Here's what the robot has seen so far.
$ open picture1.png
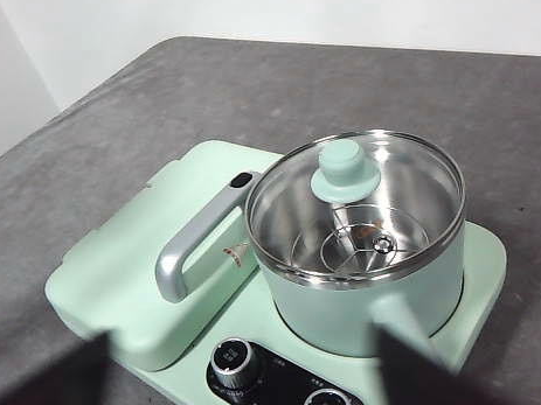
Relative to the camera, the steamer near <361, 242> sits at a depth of 39.7 centimeters.
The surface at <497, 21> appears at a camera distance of 72.6 centimeters.
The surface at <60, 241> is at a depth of 67.5 centimeters.
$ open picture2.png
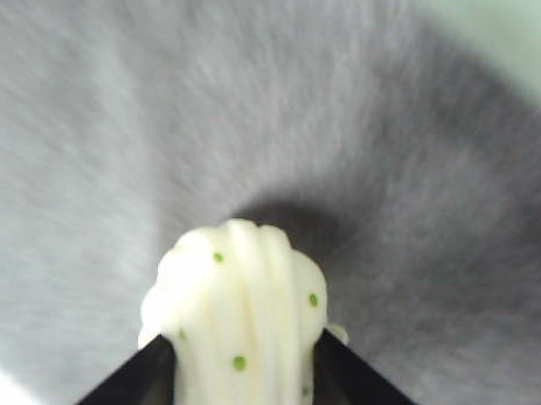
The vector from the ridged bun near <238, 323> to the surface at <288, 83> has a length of 6.2 centimeters.
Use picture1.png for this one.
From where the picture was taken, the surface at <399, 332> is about 33.0 centimeters away.
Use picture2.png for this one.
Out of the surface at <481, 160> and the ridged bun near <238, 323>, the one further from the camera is the surface at <481, 160>.
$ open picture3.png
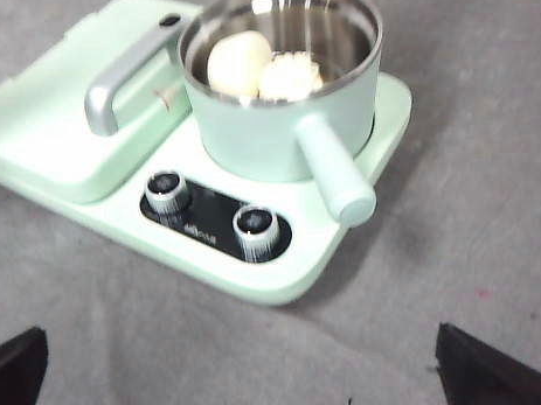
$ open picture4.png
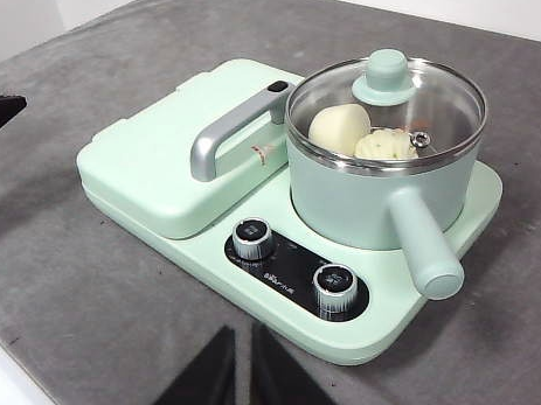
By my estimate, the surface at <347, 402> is 39.9 centimeters from the camera.
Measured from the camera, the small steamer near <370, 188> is 39.7 centimeters away.
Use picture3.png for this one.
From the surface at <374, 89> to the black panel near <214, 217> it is 15.8 centimeters.
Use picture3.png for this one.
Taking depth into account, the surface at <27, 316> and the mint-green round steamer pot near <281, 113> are 27.1 centimeters apart.
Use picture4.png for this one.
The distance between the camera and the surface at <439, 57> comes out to 77.8 centimeters.
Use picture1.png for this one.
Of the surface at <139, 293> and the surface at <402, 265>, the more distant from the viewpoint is the surface at <139, 293>.
